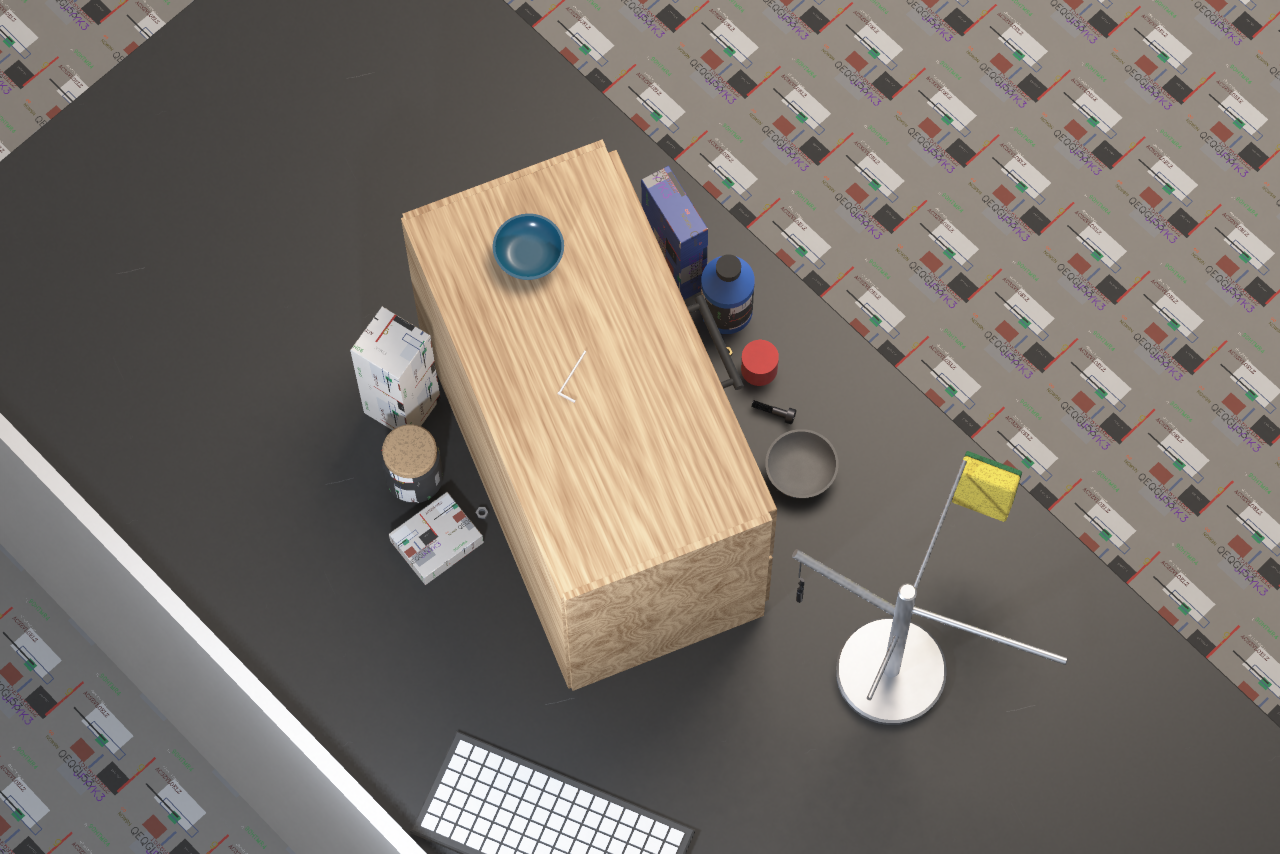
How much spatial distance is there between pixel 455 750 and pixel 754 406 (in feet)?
1.815

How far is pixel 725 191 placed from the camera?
514.8cm

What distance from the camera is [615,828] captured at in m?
4.089

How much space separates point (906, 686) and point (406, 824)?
602 millimetres

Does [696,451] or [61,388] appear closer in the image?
[696,451]

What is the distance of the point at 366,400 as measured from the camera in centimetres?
423.4

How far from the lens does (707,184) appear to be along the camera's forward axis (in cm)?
515.3

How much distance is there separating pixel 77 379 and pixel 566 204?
695 millimetres

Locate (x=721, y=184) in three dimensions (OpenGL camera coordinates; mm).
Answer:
(118, 351, -5152)

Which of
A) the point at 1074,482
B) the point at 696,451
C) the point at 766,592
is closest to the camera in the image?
the point at 696,451

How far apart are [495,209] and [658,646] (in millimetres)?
549

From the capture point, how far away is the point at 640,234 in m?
3.992

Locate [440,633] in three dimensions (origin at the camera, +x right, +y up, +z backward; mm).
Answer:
(-235, -243, -4188)

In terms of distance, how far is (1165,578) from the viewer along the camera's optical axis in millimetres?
4937

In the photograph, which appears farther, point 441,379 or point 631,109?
point 631,109

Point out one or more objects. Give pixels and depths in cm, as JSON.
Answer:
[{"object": "keyboard", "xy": [533, 810], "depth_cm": 409.7}, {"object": "sponge", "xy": [987, 486], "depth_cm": 399.1}]

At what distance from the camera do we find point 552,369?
3935 millimetres

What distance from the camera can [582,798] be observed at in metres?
4.099
